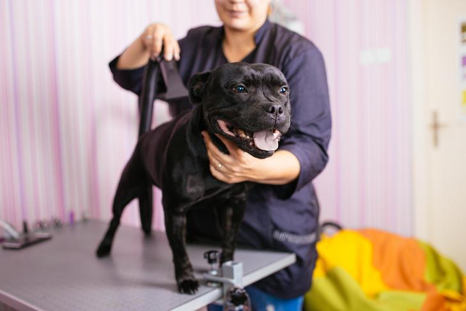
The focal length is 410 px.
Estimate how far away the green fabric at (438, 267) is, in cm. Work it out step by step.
Edges: (420, 241), (461, 293)
True span ≈ 34.0 cm
Apparent span = sqrt((461 - 420)^2 + (293 - 241)^2) = 66 px
Depth = focal length * true span / apparent span = 410 * 34.0 / 66 = 211.2 cm
